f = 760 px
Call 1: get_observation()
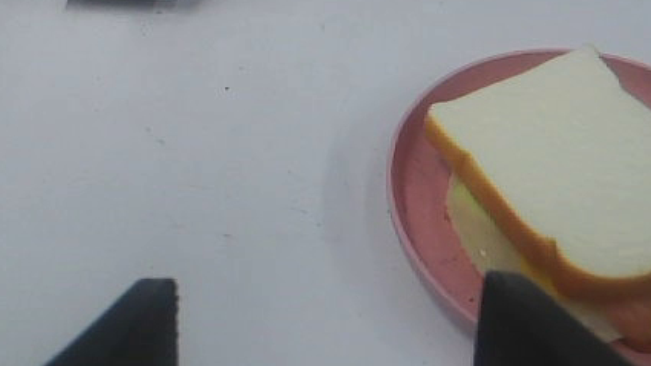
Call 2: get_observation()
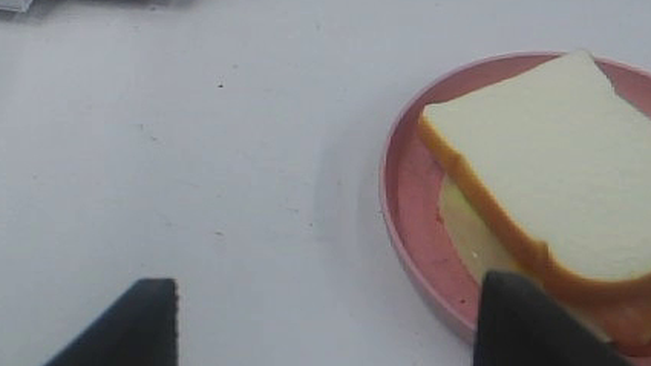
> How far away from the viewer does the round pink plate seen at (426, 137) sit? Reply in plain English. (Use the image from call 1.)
Roughly 411mm.
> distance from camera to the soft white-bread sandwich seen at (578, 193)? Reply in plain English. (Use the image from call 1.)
That's 359mm.
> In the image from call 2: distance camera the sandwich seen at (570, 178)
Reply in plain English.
I'd estimate 367mm.
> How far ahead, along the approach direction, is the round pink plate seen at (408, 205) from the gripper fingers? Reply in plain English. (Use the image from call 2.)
About 270mm, forward only.
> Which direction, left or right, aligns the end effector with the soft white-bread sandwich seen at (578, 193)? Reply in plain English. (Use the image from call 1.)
Right, I think.
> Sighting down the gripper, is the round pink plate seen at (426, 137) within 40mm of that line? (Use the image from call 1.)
No
